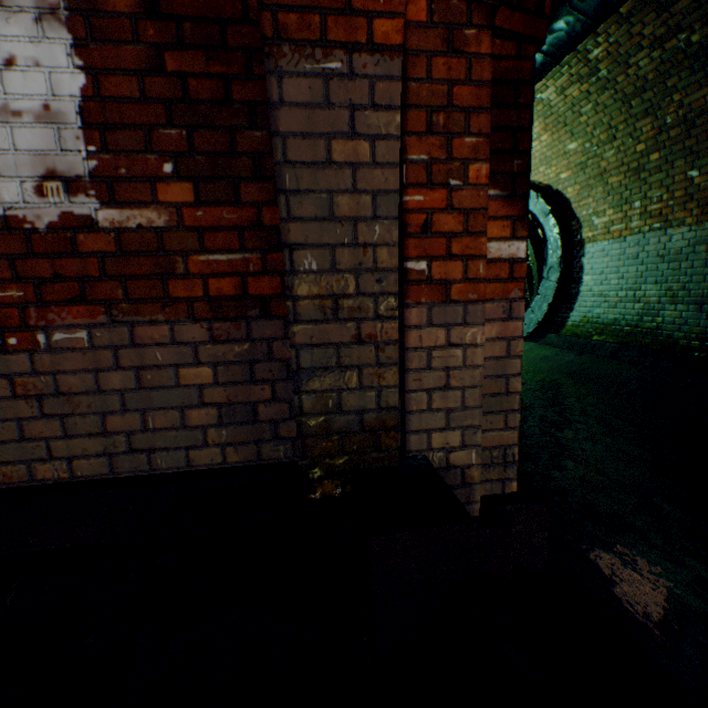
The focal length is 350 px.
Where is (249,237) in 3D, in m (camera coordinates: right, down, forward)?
(-0.43, -0.48, 1.45)

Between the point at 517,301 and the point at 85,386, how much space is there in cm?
195

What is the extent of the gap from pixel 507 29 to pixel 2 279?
7.37 ft

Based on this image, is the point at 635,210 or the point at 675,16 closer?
the point at 675,16

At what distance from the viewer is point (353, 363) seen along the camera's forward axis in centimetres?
140

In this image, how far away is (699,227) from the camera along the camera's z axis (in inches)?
174

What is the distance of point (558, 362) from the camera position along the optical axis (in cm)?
637

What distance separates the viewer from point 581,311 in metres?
6.42

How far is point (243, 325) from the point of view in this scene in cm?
150

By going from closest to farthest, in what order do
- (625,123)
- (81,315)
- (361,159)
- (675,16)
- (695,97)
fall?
(361,159)
(81,315)
(675,16)
(695,97)
(625,123)

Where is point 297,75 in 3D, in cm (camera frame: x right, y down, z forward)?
(-19, -94, 119)

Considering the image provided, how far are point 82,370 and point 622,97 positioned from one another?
6.72 meters

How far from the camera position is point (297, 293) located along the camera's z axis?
4.34 feet

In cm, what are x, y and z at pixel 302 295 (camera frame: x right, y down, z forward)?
(-19, -22, 133)

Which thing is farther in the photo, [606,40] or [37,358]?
[606,40]

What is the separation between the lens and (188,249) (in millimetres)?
1425

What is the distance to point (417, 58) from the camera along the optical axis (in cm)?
133

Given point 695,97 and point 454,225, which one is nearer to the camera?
point 454,225

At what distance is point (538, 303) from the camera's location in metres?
7.14

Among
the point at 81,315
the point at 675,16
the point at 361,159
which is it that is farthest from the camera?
the point at 675,16

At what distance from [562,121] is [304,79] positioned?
6.32m

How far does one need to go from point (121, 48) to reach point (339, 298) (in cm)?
120

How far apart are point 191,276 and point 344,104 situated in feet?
2.82
